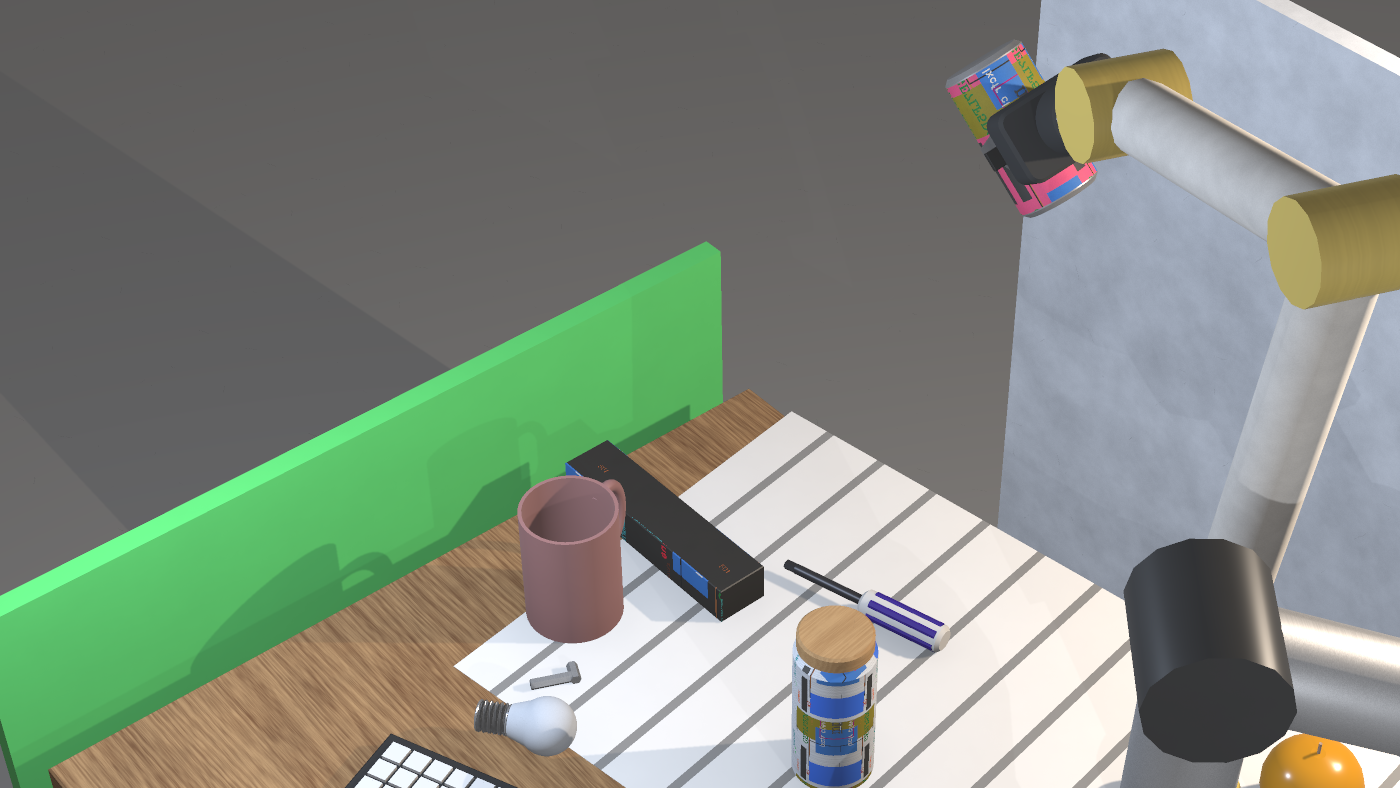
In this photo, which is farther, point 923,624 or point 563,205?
point 563,205

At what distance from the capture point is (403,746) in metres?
1.899

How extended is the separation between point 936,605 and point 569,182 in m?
1.815

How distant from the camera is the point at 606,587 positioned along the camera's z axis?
1.978 meters

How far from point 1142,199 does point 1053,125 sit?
1.820 ft

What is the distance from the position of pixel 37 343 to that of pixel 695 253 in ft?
5.126

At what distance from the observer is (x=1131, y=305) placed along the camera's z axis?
2329 mm

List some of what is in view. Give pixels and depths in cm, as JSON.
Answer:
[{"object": "hex key", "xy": [558, 678], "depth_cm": 196.3}, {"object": "bulb", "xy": [530, 723], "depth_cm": 188.5}]

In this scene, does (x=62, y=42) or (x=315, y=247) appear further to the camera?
(x=62, y=42)

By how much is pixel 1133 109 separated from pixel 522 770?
2.281ft

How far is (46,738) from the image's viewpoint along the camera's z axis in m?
1.967

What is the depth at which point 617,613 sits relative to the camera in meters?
2.011

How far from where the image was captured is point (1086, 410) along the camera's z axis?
8.052 feet

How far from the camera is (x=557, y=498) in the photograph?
2001 mm

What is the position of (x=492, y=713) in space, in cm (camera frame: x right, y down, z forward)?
(-15.8, 24.3, 190.1)

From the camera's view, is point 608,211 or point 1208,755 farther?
point 608,211

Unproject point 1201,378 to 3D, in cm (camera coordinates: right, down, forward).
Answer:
(46.1, -1.4, 229.4)

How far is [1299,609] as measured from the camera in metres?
2.324
